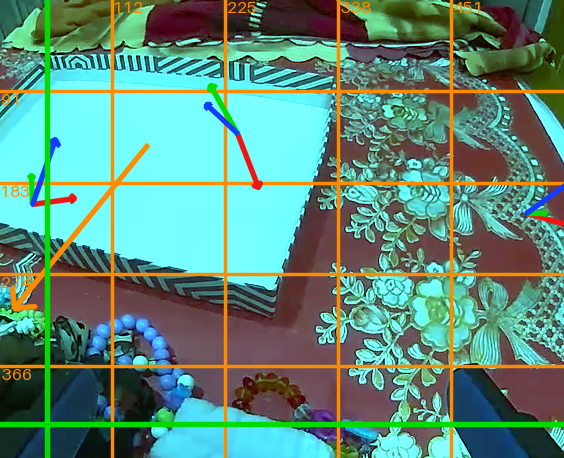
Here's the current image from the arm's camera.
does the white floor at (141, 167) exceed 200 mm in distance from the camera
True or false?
True

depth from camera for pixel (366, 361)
245 mm

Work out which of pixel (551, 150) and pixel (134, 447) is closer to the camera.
Pixel (134, 447)

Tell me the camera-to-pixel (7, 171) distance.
340 mm

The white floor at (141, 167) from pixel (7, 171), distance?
141 mm

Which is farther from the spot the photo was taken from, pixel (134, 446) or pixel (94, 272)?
Pixel (94, 272)

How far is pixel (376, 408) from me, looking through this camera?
227 mm

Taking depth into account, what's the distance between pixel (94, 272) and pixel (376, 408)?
207 mm

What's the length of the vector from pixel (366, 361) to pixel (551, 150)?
315 mm

